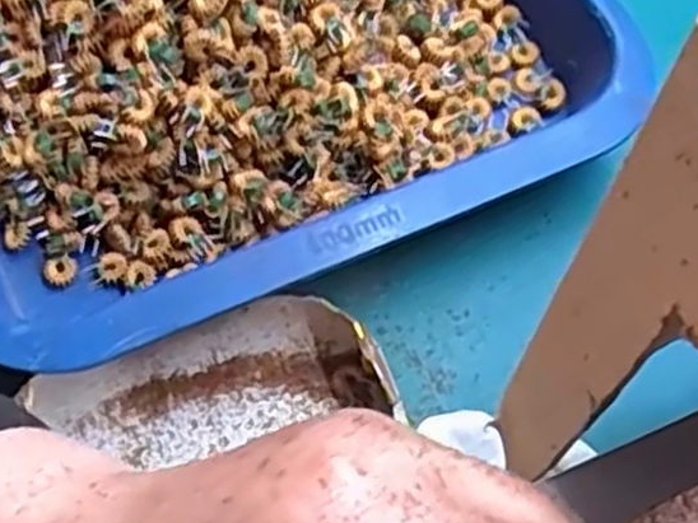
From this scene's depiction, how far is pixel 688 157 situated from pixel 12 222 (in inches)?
10.91

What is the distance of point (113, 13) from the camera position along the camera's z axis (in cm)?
34.1

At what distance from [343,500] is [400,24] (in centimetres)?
28.1

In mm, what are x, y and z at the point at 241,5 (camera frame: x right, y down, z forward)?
(-40, -92, 348)

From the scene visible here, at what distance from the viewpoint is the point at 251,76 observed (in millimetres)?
351

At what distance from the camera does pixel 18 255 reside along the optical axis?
36.9 centimetres

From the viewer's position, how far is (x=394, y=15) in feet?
1.32

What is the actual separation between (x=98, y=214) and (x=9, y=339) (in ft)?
0.22

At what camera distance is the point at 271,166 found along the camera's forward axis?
0.37 meters

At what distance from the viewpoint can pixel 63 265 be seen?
1.193 ft

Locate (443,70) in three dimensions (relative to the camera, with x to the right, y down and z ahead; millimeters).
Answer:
(39, -78, 402)

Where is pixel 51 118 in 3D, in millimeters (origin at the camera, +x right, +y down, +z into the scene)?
(-111, -52, 346)

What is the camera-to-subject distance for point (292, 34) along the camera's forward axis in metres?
0.35

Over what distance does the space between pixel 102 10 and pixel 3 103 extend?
5.7 cm

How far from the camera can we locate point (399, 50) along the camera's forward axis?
39.9cm

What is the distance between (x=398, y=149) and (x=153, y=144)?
96 millimetres

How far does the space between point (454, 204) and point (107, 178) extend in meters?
0.13

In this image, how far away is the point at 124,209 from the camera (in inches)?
14.30
